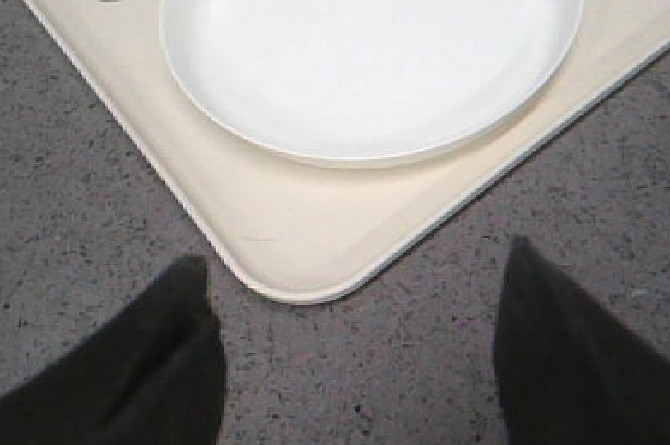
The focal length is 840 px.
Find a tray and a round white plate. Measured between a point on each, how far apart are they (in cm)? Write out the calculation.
Tray: at (305, 233), depth ≈ 31.5 cm
Round white plate: at (374, 5), depth ≈ 37.7 cm
Offset across the image ≈ 9.8 cm
Depth offset = 37.7 − 31.5 = 6.2 cm
Total distance = √(offset across the image² + depth offset²) = √(9.8² + 6.2²) = 11.6 cm
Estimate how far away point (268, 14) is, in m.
0.381
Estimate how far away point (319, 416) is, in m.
0.276
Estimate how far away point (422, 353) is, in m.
0.284
